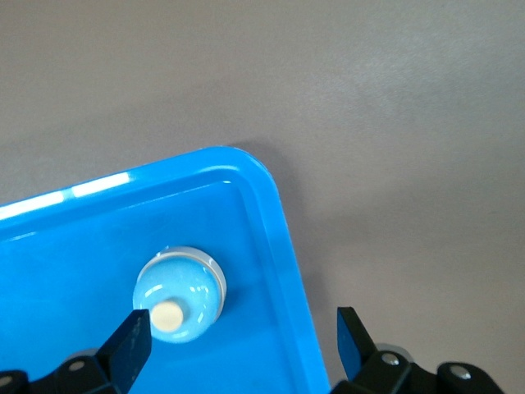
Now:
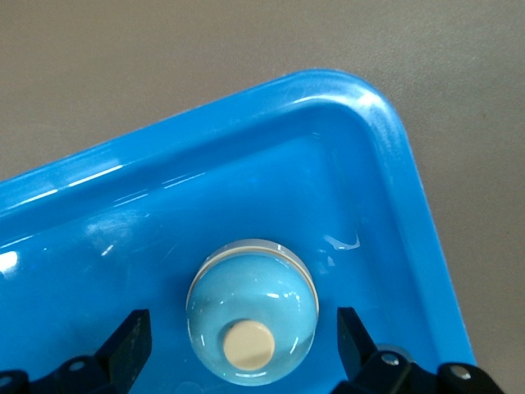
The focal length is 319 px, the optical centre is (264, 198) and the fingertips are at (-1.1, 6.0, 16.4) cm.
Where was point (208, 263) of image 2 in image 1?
[153, 260]
